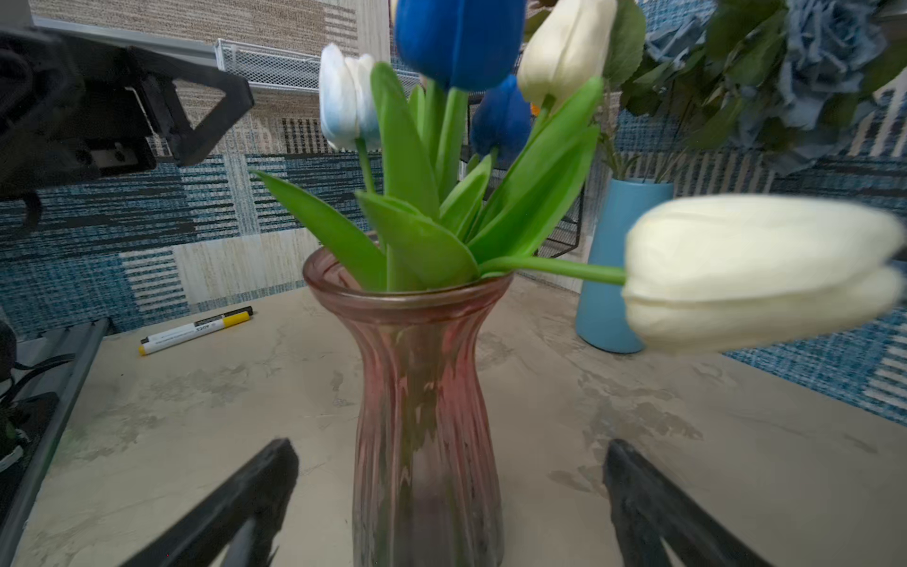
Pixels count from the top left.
Input: Which image half, left or right, should the arm drop a lid in so it shares a side with the blue vase?
A) left B) right
Output: B
Input: Suppose the photo fades out column by column, beginning on the right. Is the blue vase gone before the middle of the picture?
A) yes B) no
Output: A
